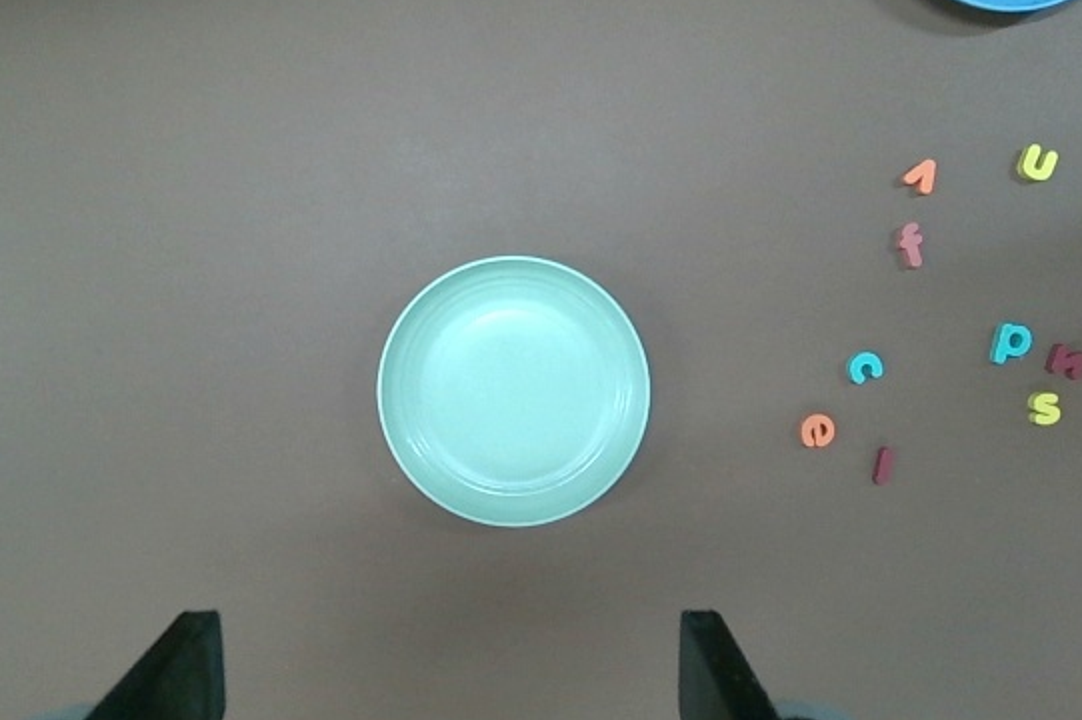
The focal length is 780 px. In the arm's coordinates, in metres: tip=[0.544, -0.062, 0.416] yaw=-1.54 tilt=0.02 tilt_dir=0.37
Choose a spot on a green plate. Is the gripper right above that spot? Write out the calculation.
Green plate: at (517, 385)
Spot straight below the gripper: (492, 378)
Gap right in the image: about 0.018 m
Gap up in the image: about -0.006 m
Image right, in the arm's axes = (cos(yaw), sin(yaw)) = (cos(-1.54), sin(-1.54)) = (0.031, -1.000)
Image up, in the arm's axes = (-sin(yaw), cos(yaw)) = (1.000, 0.031)
Move = gap right * image right + gap up * image up = 0.018 * (0.031, -1.000) + (-0.006) * (1.000, 0.031) = (-0.005, -0.018) m
Goal = tip + move = (0.544, -0.062) + (-0.005, -0.018) = (0.539, -0.080) m
Length of the move = sqrt((-0.005)^2 + (-0.018)^2) = 0.019 m
Lined up (within 0.02 m)? 0.019 < 0.02, so yes
